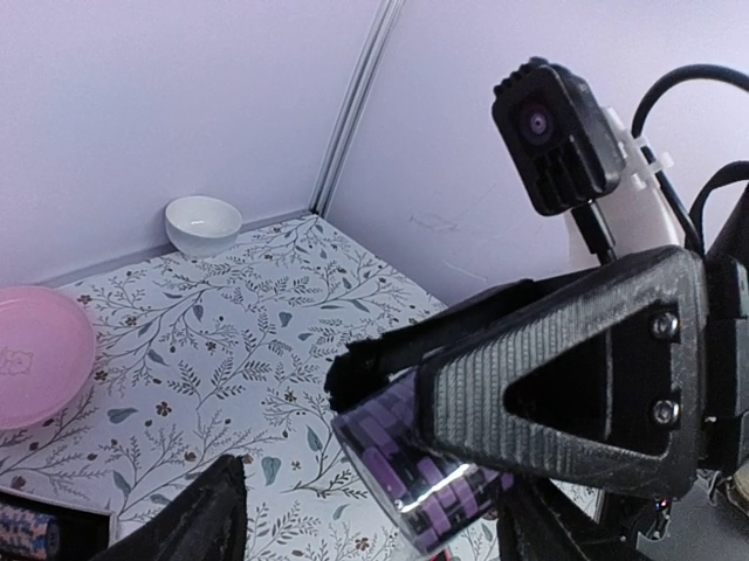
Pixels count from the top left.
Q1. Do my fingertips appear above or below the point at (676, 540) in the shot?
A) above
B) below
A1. A

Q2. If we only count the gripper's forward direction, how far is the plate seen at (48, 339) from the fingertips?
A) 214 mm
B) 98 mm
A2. A

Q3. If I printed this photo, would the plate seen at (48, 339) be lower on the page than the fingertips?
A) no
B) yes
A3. A

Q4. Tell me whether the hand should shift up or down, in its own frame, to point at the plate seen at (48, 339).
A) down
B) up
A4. A

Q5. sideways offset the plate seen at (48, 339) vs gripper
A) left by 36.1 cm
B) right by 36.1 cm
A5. A

